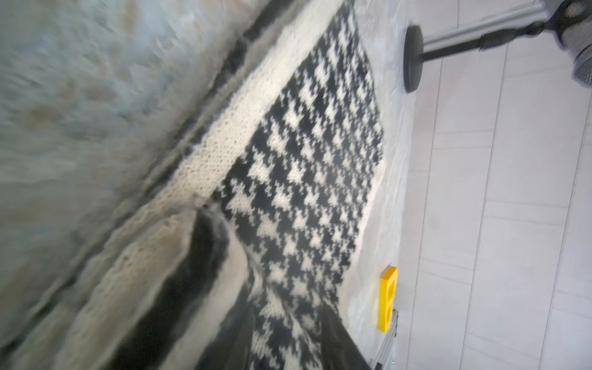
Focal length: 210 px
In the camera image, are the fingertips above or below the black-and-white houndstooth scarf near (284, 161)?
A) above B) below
B) below
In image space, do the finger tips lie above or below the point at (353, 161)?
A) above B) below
B) below
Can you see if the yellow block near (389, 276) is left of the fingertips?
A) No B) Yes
A) No
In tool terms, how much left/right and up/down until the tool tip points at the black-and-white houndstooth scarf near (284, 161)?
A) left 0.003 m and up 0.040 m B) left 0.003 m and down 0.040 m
A) left 0.003 m and up 0.040 m
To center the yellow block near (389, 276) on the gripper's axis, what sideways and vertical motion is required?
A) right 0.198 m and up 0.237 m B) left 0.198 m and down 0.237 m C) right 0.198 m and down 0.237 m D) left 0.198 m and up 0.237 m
C) right 0.198 m and down 0.237 m
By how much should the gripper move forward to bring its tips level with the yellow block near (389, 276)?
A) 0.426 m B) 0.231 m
B) 0.231 m
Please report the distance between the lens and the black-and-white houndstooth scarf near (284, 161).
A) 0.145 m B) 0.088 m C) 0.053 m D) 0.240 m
A) 0.145 m
